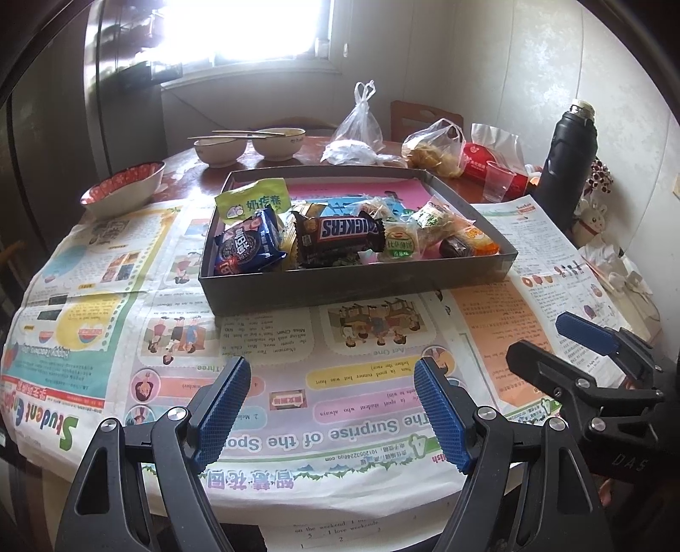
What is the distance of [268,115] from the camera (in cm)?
108.7

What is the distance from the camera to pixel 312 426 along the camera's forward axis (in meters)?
0.140

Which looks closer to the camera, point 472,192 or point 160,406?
point 160,406

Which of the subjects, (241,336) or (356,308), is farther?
(356,308)

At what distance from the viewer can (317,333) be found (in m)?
0.191

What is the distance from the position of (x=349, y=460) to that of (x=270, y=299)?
12.5cm

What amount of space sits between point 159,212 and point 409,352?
373 mm

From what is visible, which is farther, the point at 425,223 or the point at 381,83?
the point at 381,83

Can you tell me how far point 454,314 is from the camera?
216mm

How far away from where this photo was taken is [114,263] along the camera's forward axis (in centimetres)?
22.6

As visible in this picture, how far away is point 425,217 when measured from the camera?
0.798 ft

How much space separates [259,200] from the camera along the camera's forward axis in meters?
0.249

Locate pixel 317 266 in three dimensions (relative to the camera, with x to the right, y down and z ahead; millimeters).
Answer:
(-13, -19, 203)

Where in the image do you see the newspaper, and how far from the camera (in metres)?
[264,429], 0.136 metres

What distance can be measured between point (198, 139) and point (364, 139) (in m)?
0.369

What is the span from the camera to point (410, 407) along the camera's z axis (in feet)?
0.503

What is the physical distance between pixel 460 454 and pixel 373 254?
18.2 centimetres

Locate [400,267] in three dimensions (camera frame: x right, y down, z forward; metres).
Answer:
(0.051, -0.018, 0.198)

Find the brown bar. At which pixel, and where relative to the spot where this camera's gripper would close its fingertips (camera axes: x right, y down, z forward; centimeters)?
(339, 232), offset (0.3, -7.8, 6.1)
